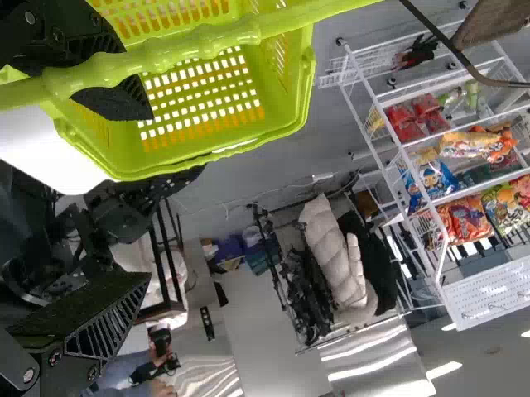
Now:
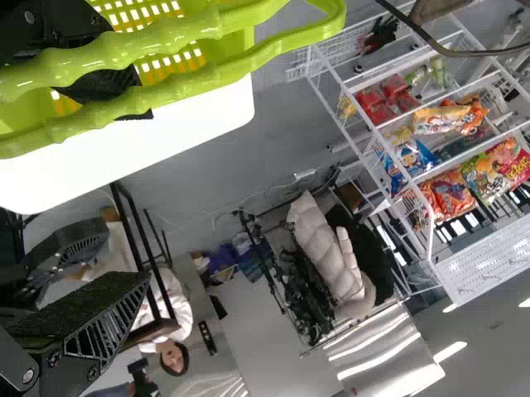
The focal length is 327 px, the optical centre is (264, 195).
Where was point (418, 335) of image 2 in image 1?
[414, 349]
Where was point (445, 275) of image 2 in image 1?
[450, 298]
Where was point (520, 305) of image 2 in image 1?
[522, 335]
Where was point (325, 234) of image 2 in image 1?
[335, 239]
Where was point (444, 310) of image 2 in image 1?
[443, 328]
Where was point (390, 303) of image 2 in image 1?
[390, 314]
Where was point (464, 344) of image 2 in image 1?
[459, 365]
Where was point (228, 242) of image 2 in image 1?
[238, 233]
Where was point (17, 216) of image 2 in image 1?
[52, 190]
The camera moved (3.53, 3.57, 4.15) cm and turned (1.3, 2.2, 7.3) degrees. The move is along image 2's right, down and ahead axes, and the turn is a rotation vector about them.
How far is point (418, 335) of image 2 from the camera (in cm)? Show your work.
Match in image 1: (414, 349)
Lens distortion: small
With the camera's turn undone = (414, 349) rotated by (-1.3, -2.2, -7.3) degrees = (419, 336)
Disparity in x = 419 - 418 = 1 px, too small to triangulate
Estimated depth ≈ 344.0 cm
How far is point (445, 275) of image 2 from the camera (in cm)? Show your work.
Match in image 1: (450, 298)
Lens distortion: small
With the camera's turn undone = (450, 298) rotated by (-1.3, -2.2, -7.3) degrees = (447, 280)
Disparity in y = 280 - 275 = 5 px, too small to triangulate
Estimated depth ≈ 141.9 cm
